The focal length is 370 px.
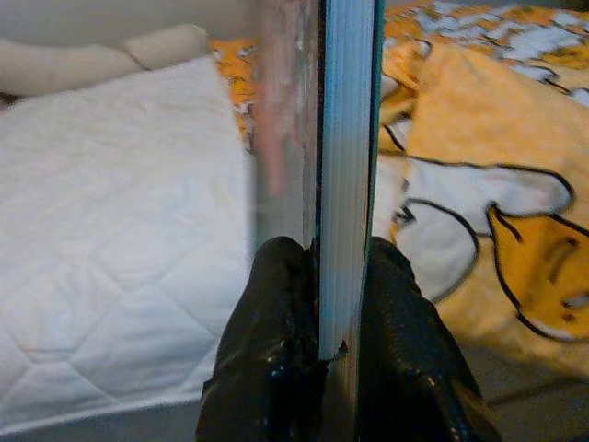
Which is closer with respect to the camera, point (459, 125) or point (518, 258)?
point (518, 258)

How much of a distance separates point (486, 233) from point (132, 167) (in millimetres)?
547

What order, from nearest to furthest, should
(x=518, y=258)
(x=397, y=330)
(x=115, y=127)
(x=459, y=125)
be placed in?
1. (x=397, y=330)
2. (x=518, y=258)
3. (x=459, y=125)
4. (x=115, y=127)

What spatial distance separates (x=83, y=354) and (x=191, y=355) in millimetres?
109

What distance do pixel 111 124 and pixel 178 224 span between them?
1.666 ft

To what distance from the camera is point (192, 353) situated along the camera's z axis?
381 millimetres

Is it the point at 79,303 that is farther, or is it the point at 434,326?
the point at 79,303

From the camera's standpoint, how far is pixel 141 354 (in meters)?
0.38

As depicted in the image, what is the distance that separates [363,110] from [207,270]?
372 millimetres

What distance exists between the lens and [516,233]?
38.1cm

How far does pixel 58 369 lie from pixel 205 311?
0.16 metres

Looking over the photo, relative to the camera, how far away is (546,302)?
37.4 cm

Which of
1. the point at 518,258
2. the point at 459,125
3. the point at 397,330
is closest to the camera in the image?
the point at 397,330

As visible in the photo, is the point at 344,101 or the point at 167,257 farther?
the point at 167,257

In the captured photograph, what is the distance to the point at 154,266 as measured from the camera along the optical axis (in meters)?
0.42

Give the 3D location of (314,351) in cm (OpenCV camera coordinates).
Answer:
(0.3, 2.3, 6.3)

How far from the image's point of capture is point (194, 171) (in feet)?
1.90

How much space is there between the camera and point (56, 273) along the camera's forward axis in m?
0.44

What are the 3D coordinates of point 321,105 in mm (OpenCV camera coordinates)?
(4, -18, 62)

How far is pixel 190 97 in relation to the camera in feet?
2.97

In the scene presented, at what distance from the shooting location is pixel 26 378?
372 millimetres

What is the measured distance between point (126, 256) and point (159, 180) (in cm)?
17.0

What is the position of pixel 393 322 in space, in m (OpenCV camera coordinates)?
(0.016, 0.017, 0.061)
